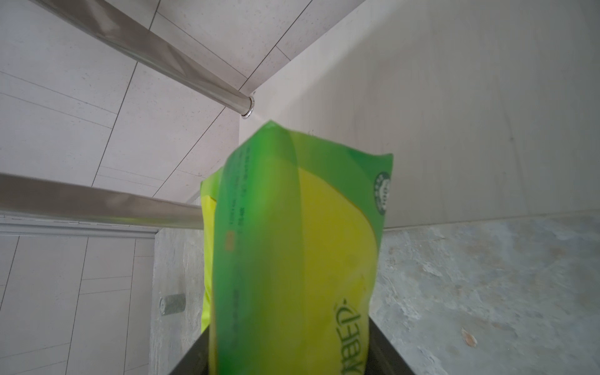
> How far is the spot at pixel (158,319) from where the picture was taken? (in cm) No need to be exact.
62 centimetres.
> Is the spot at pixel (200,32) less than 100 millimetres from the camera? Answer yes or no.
No.
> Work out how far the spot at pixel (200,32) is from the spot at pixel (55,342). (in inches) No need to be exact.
32 inches.
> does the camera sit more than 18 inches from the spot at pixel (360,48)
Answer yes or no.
No.
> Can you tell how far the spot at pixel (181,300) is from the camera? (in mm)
507 millimetres.
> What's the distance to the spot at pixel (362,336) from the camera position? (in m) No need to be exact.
0.07 metres.
